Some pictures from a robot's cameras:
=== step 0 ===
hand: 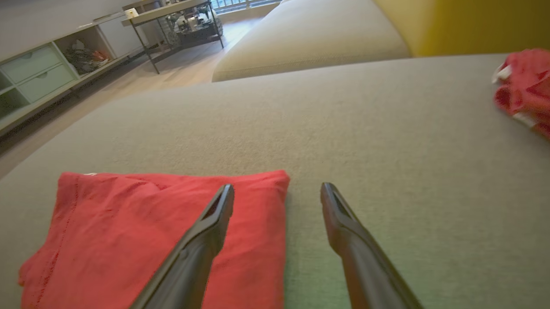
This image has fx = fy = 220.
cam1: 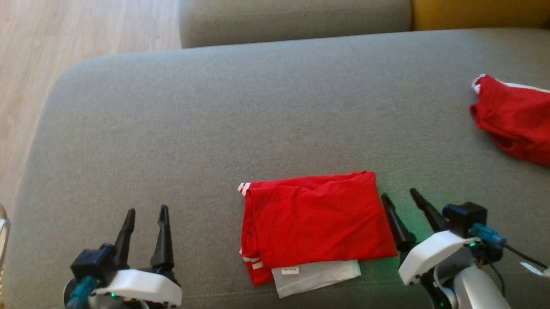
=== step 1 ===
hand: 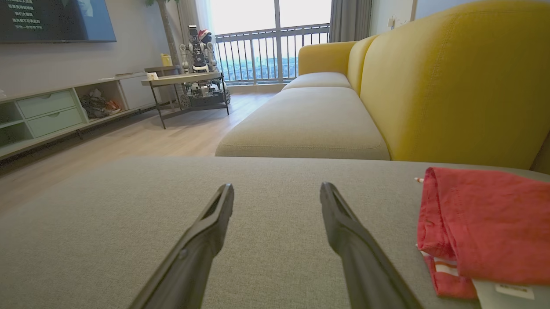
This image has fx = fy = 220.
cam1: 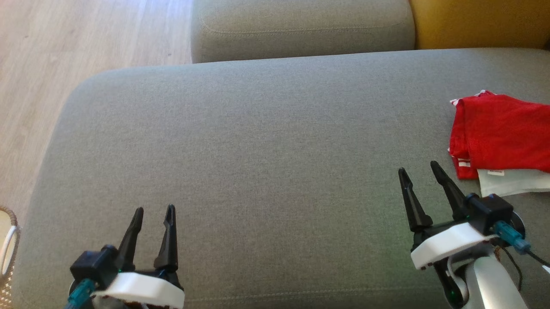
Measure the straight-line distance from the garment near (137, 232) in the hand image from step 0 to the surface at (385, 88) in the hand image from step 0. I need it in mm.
315mm.
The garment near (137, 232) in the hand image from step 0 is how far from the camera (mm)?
155mm.
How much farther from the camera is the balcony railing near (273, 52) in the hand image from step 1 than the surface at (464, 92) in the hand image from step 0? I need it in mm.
3628mm.
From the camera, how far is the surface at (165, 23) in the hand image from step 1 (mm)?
3120mm.
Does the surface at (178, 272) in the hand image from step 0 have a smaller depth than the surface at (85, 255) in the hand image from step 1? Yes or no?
Yes.
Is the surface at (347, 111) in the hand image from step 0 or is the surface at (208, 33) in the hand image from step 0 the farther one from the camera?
The surface at (208, 33) in the hand image from step 0.
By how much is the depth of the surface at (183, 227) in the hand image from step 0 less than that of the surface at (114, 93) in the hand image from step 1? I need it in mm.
2197mm.
